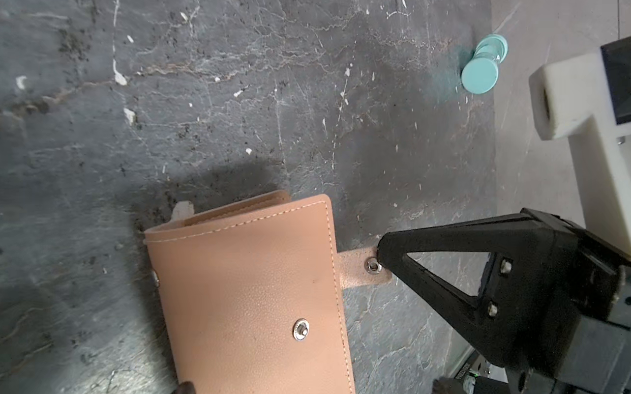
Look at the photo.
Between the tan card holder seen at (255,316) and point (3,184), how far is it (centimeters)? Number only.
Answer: 8.8
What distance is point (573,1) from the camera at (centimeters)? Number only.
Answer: 59.3
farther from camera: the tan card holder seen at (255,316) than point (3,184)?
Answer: Yes.
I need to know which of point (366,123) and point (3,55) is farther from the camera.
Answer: point (366,123)
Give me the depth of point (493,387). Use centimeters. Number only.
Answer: 37.7
